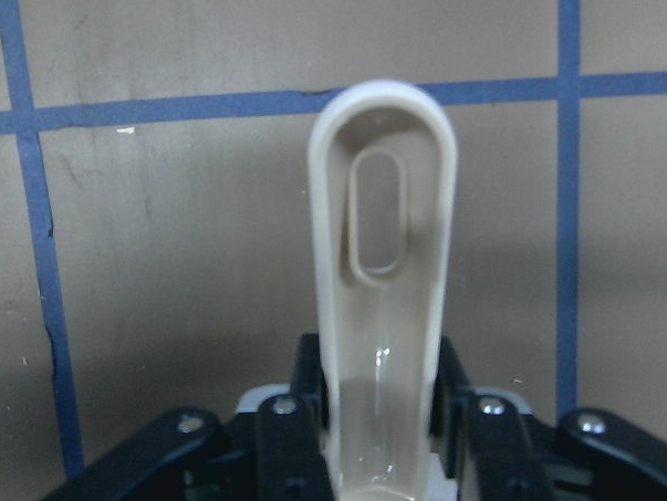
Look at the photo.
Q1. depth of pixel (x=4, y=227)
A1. 23.5 centimetres

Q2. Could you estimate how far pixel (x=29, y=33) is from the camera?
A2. 22.3 centimetres

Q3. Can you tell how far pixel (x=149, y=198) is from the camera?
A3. 23.3 centimetres

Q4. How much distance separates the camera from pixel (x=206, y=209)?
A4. 23.3 centimetres

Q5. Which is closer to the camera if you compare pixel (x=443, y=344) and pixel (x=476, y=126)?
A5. pixel (x=443, y=344)

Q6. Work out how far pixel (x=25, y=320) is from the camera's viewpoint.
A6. 24.1 centimetres

